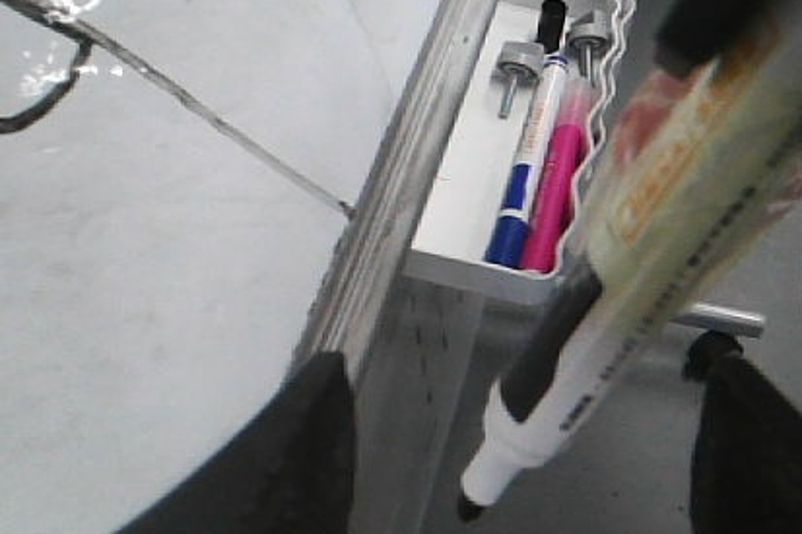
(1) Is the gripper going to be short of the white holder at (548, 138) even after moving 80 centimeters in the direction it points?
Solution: No.
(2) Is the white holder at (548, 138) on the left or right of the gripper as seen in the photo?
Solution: Right for the white holder at (548, 138).
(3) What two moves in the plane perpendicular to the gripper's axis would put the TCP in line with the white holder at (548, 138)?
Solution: It's 1.6 centimeters to the right and 10.1 centimeters down.
